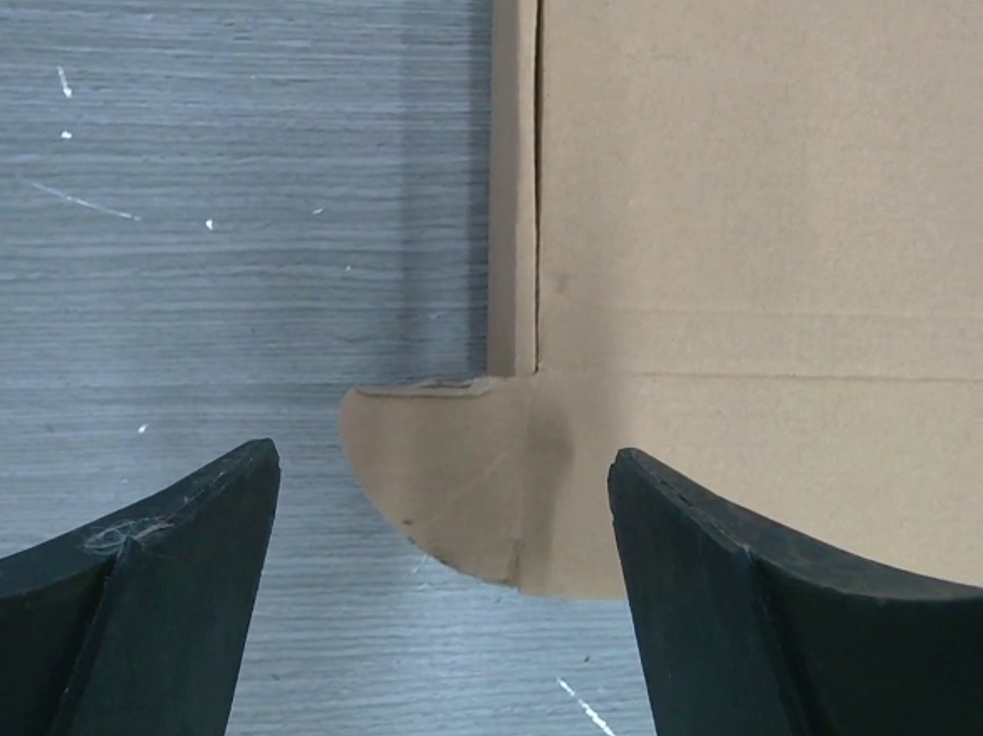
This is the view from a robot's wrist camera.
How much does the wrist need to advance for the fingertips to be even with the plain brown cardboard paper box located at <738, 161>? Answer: approximately 7.1 cm
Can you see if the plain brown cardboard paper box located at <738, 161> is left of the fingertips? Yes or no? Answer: no
